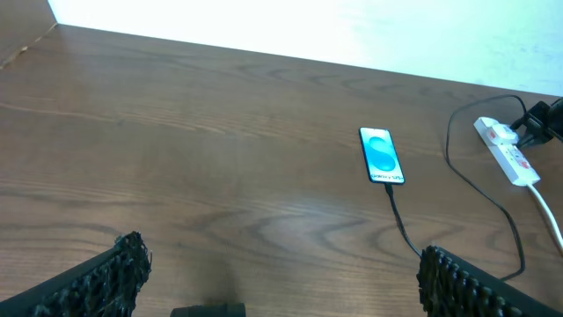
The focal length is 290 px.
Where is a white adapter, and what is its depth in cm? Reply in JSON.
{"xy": [499, 136], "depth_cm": 67.3}
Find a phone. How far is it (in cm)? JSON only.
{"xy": [378, 145], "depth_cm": 64.0}
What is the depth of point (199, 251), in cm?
44.0
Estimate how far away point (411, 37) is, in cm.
81.3
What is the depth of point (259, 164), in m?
0.566
